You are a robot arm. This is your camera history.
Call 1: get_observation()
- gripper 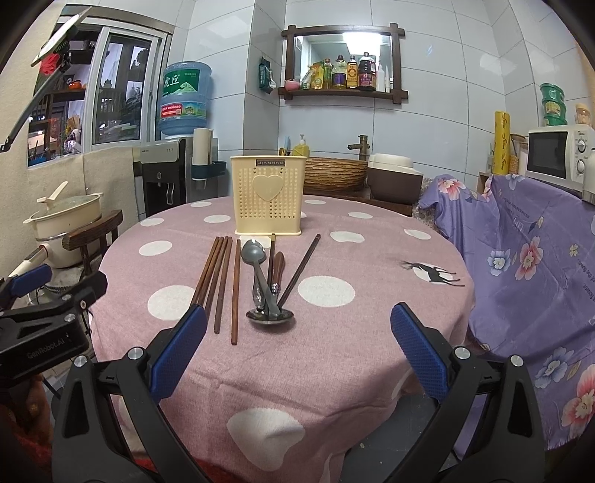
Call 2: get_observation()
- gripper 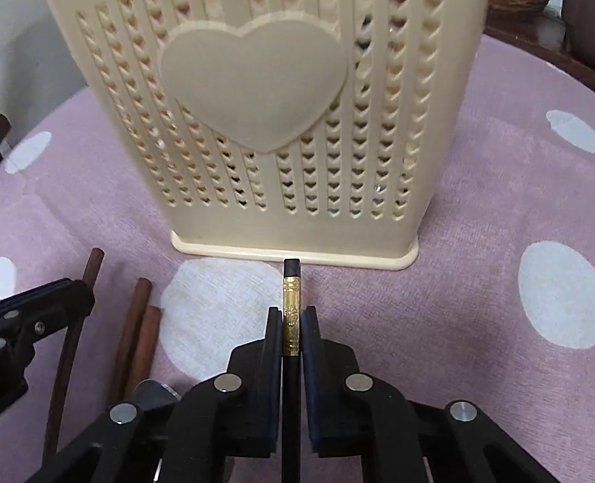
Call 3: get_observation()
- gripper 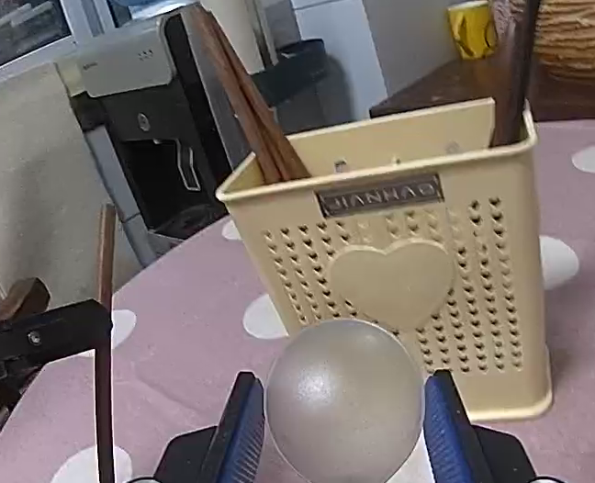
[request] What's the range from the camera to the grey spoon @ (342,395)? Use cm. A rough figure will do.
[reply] about 12 cm
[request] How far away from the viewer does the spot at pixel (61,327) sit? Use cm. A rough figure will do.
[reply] about 19 cm
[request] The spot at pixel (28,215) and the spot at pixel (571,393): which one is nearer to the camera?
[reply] the spot at pixel (571,393)
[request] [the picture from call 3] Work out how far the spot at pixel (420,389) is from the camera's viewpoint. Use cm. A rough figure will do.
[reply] about 12 cm
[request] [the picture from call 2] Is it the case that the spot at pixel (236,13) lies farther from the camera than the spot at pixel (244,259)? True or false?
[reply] false
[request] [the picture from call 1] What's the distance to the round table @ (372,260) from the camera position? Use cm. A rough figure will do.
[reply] about 36 cm
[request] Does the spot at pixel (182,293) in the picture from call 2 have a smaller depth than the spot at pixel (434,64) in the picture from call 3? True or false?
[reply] true
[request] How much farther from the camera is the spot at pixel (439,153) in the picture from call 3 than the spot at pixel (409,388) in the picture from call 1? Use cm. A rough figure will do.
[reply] 9 cm
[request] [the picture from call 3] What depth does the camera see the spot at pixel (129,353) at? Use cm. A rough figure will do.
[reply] about 46 cm
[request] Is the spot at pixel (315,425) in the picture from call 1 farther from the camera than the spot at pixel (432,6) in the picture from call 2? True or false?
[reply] true
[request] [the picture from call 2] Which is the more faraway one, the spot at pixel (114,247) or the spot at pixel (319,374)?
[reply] the spot at pixel (114,247)
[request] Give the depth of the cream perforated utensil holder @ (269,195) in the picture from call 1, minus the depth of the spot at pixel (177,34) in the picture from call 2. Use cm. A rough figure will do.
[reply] 34 cm
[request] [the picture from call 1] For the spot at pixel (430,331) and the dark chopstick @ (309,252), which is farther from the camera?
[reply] the dark chopstick @ (309,252)
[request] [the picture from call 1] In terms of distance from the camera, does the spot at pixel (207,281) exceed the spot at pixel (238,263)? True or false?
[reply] false
